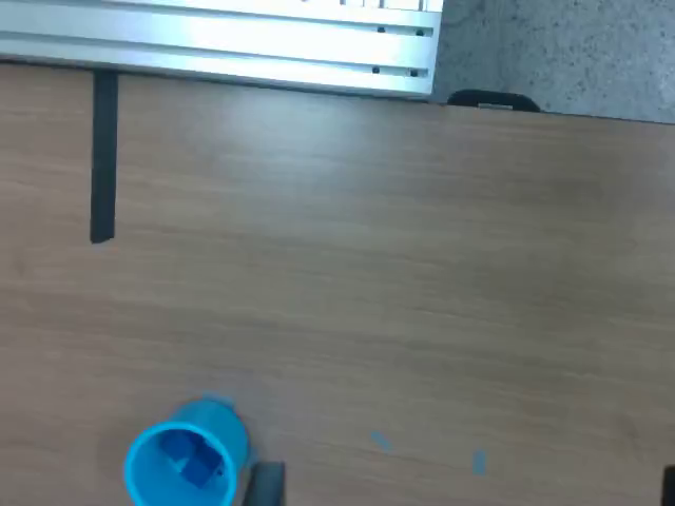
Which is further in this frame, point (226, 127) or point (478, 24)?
point (478, 24)

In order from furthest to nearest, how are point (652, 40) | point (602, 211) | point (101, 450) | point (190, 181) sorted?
point (652, 40), point (101, 450), point (190, 181), point (602, 211)

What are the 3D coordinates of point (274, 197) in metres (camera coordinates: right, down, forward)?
(-0.056, -0.052, 0.584)

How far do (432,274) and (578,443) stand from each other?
202 millimetres

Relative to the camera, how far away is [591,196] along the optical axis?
21.72 inches

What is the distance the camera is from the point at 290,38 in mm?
514

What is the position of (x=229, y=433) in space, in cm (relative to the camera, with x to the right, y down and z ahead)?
(-9.6, 16.1, 58.1)

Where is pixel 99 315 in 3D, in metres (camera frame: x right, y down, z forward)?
(-0.227, 0.058, 0.622)

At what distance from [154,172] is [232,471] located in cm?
27.5

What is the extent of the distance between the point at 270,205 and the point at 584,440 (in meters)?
0.35

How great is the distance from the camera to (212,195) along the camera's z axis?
590 mm

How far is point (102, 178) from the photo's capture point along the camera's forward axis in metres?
0.60

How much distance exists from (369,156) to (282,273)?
13.4cm

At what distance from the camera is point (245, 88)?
571mm

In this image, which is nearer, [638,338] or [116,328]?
[638,338]

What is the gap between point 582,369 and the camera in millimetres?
576

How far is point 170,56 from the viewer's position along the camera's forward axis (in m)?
0.53

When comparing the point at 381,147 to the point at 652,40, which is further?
the point at 652,40

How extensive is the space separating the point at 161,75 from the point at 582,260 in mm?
403

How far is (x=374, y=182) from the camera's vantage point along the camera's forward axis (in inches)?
22.48

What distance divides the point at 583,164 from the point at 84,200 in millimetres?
447

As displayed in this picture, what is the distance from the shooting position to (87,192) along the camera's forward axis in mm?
603

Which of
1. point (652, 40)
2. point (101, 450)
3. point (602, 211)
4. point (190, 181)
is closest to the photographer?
point (602, 211)
